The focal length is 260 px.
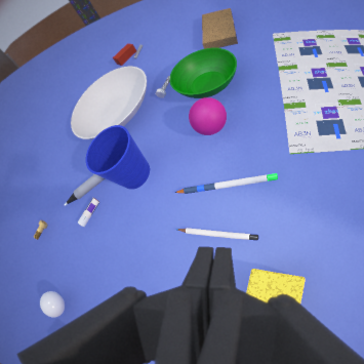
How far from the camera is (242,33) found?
1.581ft

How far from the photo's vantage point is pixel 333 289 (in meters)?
0.243

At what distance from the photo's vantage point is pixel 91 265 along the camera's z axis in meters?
0.384

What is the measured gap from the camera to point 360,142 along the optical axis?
29.6 cm

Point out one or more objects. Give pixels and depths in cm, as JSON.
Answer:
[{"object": "cup", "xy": [110, 153], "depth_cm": 40.1}, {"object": "marker", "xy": [85, 188], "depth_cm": 43.3}, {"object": "ball", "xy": [207, 116], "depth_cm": 34.9}, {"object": "battery", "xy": [88, 212], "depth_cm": 41.2}, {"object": "pen", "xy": [229, 184], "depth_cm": 34.1}]

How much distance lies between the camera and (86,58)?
69.2 centimetres

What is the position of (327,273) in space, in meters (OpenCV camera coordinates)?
(0.165, 0.109, 0.254)

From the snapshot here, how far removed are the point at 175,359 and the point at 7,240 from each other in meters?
0.620

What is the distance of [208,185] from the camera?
351mm

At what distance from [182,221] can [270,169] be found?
0.140m

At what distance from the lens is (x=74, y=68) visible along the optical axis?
2.275 ft

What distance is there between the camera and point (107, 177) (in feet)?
1.161

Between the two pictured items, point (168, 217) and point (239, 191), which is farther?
point (168, 217)

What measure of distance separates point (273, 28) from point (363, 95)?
0.838ft

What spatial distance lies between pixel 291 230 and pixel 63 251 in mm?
375

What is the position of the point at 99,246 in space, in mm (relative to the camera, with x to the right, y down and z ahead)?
(-133, 100, 392)
